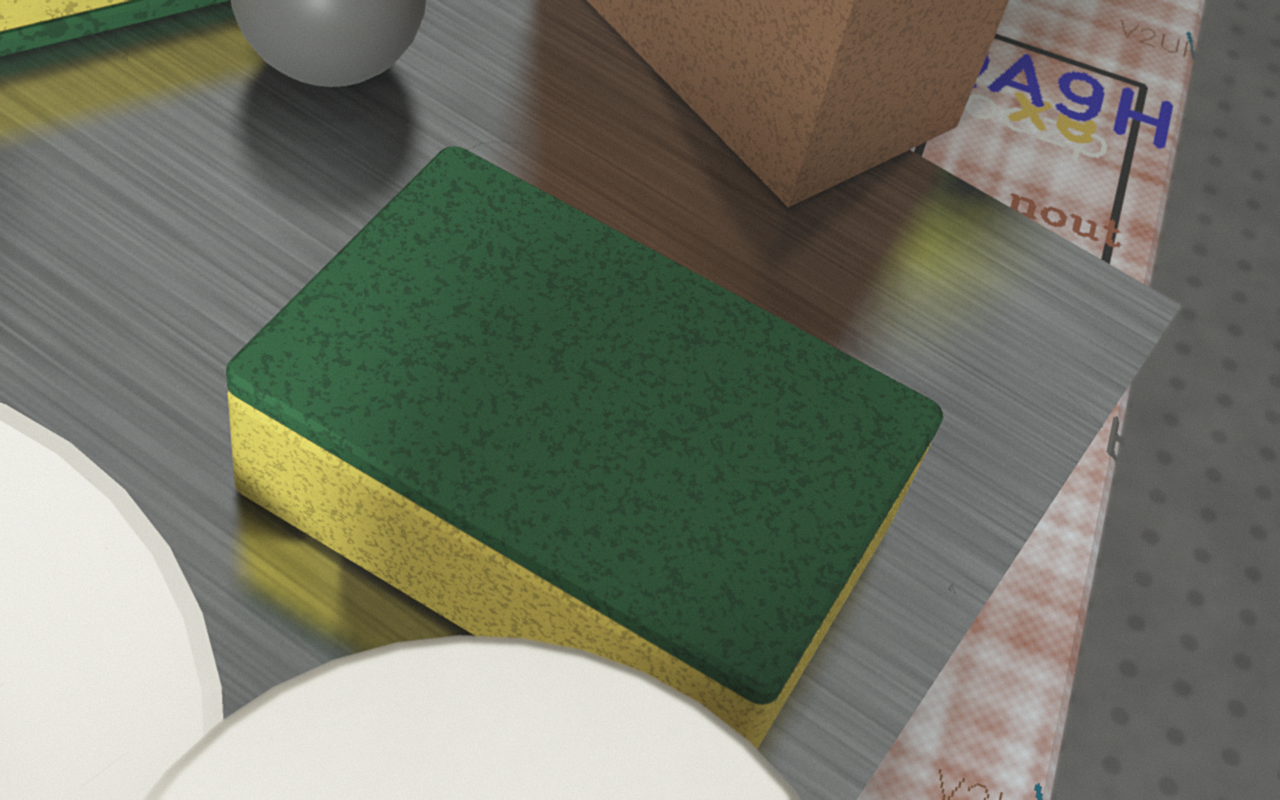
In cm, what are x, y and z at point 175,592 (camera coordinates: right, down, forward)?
(-7.3, 3.0, 26.7)

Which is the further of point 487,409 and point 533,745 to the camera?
point 487,409

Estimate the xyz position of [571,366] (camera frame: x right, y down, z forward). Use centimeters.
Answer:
(-1.2, -0.6, 29.9)

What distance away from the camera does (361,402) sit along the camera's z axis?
28.8 centimetres

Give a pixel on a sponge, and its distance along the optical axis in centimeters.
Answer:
(575, 440), 28.9 centimeters

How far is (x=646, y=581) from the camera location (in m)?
0.275

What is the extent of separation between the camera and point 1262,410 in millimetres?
1461

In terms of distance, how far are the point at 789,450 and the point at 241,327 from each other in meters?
0.118

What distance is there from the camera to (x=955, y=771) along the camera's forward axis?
0.305 meters

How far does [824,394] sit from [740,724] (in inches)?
2.47

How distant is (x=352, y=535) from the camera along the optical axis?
30.3 centimetres

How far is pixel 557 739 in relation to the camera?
0.572 ft

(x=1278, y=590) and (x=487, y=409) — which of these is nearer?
(x=487, y=409)

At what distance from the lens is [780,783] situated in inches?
6.92

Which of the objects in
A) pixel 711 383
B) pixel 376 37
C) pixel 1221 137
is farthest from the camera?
pixel 1221 137

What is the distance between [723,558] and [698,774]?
0.106 metres

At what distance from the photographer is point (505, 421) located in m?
0.290

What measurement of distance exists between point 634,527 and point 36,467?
100 millimetres
